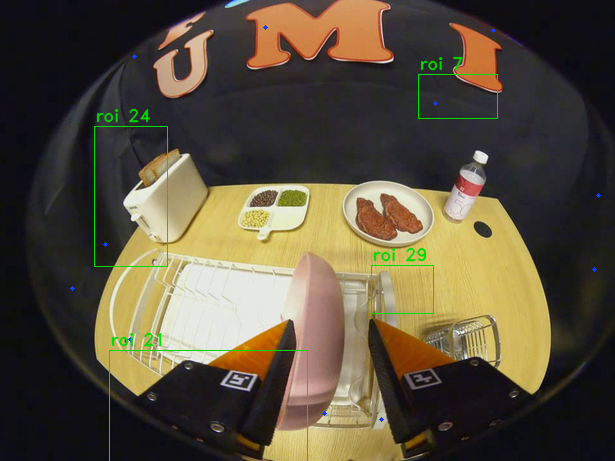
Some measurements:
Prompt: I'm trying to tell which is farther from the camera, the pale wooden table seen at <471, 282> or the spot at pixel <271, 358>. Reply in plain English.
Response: The pale wooden table seen at <471, 282> is farther.

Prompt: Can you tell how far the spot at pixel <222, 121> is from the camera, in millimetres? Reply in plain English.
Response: About 494 mm.

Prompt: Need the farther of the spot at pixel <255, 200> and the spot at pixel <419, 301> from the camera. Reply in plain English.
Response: The spot at pixel <255, 200> lies farther out.

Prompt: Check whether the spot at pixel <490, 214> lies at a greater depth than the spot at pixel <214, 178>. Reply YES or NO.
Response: NO

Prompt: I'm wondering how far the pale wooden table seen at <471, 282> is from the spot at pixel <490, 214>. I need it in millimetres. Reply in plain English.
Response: The distance is about 254 mm.

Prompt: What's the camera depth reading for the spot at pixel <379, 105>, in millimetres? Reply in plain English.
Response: 385 mm, roughly.

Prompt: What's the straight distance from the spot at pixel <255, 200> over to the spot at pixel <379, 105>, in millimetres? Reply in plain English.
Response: Around 394 mm, point to point.

